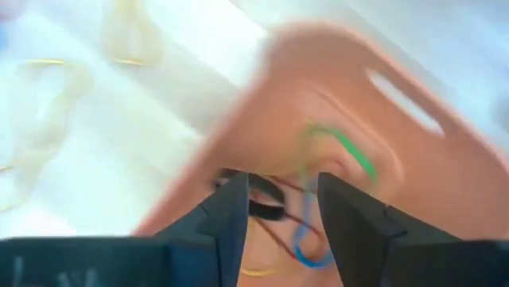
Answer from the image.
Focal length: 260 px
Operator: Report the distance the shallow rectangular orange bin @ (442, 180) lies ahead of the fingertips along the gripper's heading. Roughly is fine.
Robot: about 0.07 meters
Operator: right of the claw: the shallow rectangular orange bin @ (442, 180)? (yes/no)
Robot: yes
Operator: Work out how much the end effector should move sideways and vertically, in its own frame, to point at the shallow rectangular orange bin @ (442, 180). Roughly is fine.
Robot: right by 0.13 meters, down by 0.04 meters
